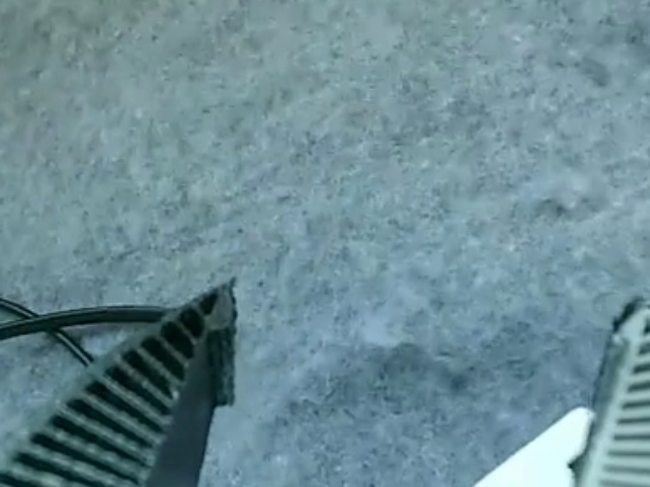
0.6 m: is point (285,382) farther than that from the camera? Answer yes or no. No
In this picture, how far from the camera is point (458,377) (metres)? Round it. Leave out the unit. 0.22
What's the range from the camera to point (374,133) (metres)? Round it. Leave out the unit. 0.24
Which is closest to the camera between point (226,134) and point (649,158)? point (649,158)
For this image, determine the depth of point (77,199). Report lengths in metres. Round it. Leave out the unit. 0.26
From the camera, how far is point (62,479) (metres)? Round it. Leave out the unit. 0.09
